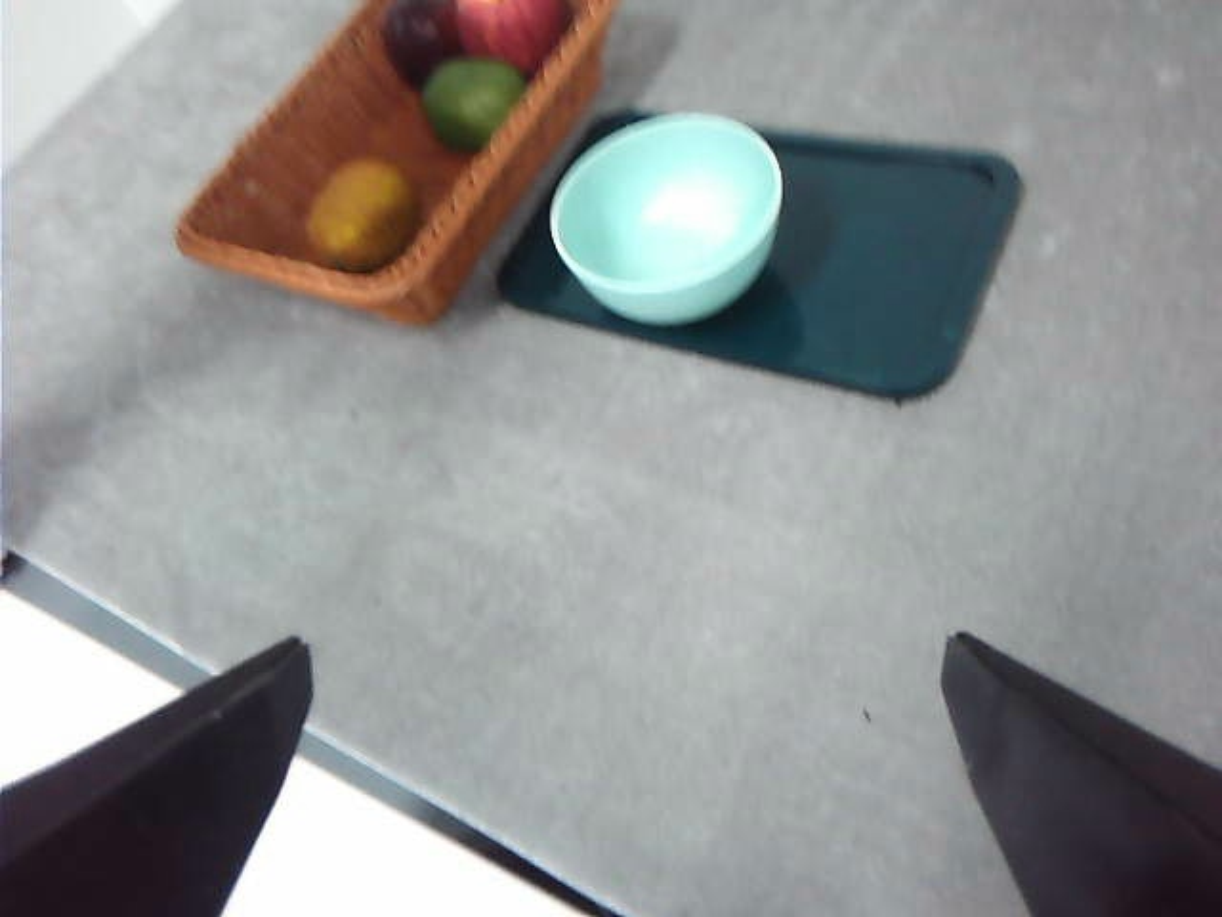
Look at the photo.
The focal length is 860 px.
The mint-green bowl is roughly 122 millimeters across.
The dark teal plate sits 447 millimeters from the camera.
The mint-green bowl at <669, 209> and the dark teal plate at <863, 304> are 128 millimeters apart.
